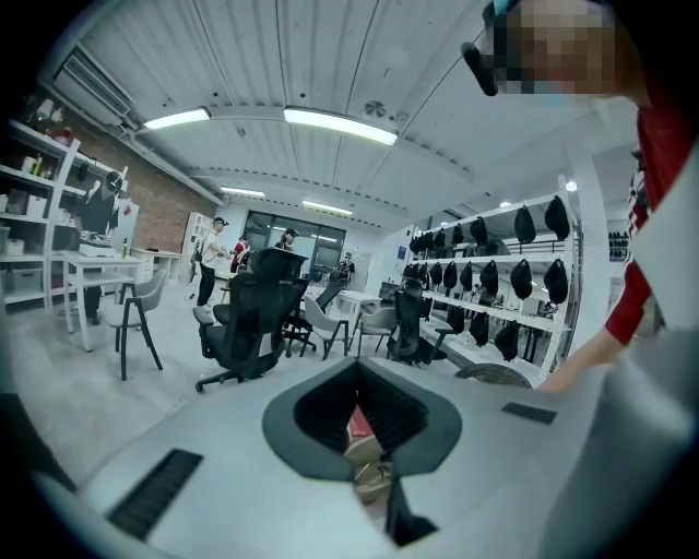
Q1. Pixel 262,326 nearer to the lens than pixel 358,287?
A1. yes

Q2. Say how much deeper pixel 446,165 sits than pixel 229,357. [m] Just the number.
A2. 1.02

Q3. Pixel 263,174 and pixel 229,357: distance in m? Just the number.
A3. 3.79

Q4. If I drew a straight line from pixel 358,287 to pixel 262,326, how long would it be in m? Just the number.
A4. 4.03

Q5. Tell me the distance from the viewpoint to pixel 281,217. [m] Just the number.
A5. 4.34

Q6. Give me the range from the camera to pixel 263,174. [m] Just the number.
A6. 3.05

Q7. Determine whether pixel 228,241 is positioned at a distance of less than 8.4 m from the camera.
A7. yes

